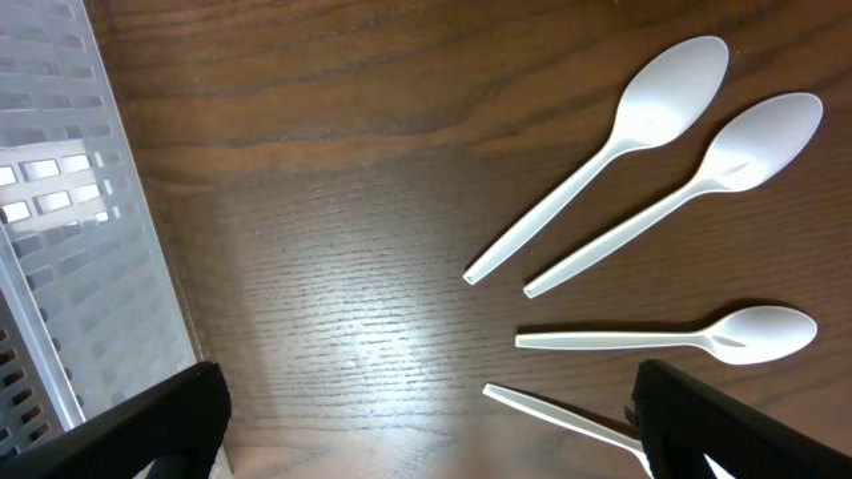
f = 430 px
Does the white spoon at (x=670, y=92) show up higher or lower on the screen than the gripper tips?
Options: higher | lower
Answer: higher
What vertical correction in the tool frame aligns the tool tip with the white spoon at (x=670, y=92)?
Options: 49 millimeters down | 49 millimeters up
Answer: 49 millimeters up
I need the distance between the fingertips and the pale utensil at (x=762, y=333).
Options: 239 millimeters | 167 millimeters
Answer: 239 millimeters
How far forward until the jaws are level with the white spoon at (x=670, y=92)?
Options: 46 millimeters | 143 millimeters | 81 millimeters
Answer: 143 millimeters
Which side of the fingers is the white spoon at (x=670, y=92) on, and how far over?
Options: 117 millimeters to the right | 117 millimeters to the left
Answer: 117 millimeters to the right
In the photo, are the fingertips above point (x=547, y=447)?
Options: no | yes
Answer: yes
